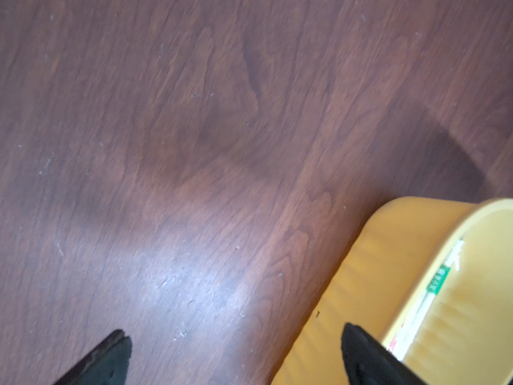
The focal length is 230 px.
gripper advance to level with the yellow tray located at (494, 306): 75 mm
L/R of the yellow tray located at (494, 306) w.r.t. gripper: right
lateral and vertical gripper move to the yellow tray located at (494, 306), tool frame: right: 224 mm, then down: 76 mm
